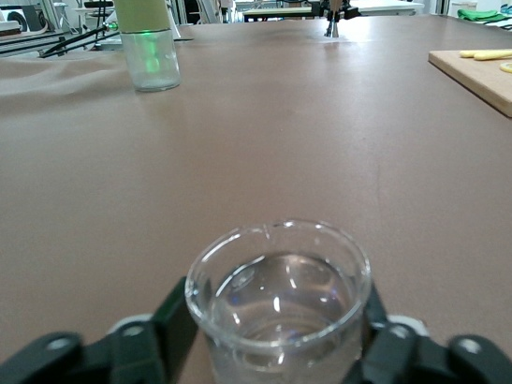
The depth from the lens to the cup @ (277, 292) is 16.0 cm.
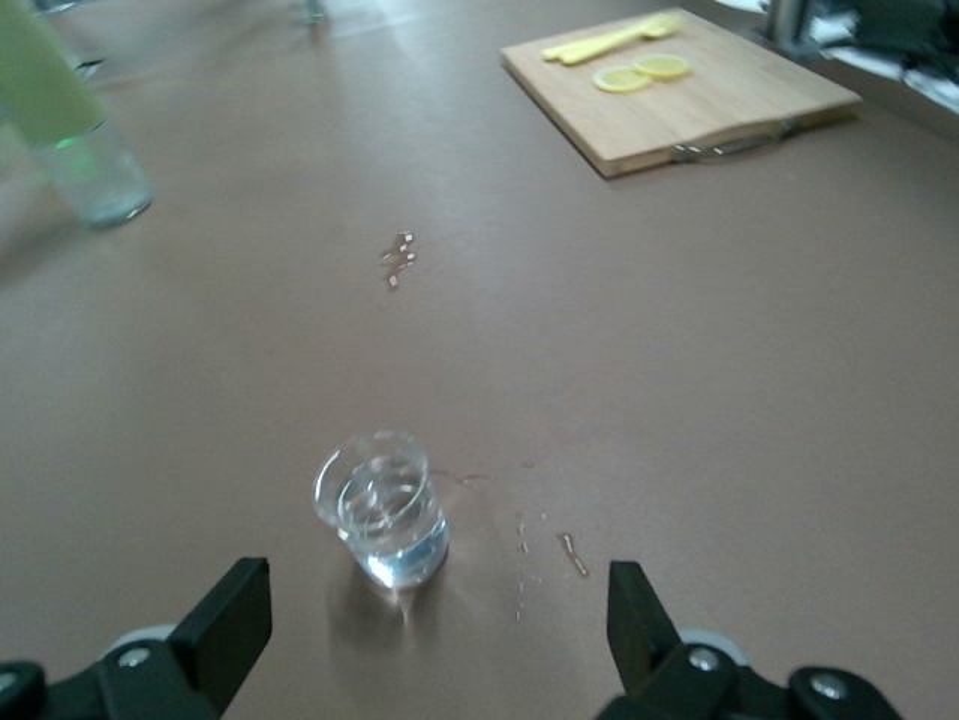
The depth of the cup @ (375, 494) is 28.8 cm.
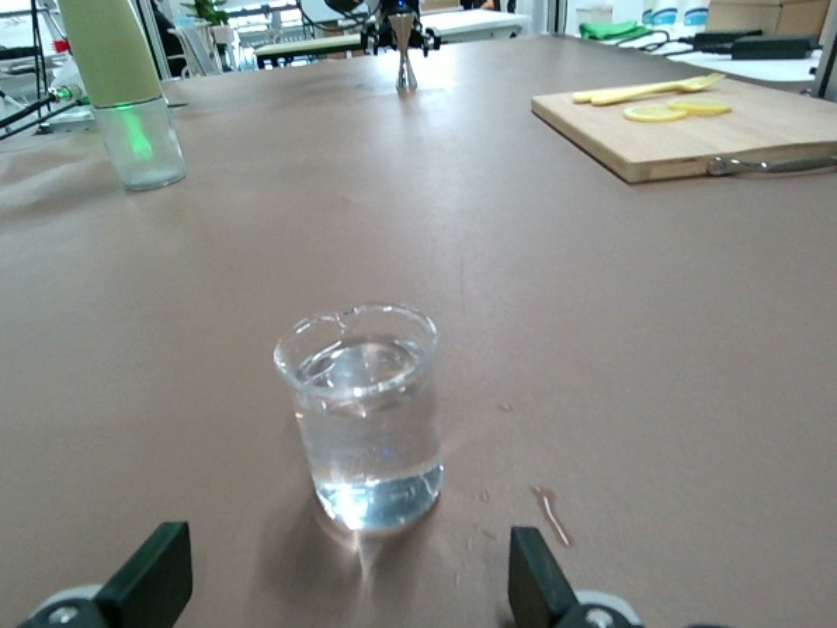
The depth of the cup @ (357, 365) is 17.6 cm.
